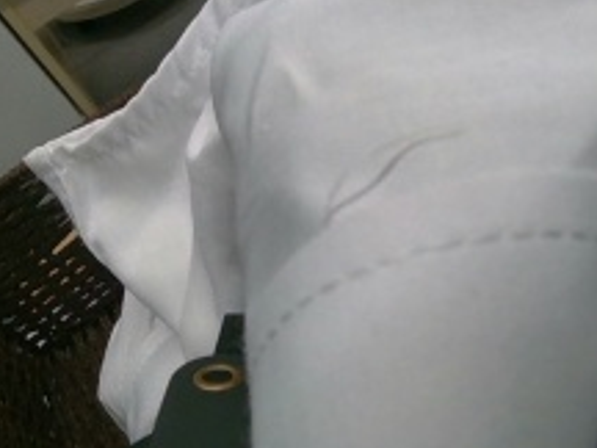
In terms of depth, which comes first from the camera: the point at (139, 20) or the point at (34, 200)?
the point at (34, 200)
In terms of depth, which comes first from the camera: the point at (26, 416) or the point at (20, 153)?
the point at (26, 416)
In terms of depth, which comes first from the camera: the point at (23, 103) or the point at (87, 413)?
the point at (87, 413)
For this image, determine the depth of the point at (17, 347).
355 millimeters
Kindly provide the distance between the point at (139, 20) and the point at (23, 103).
563 millimeters
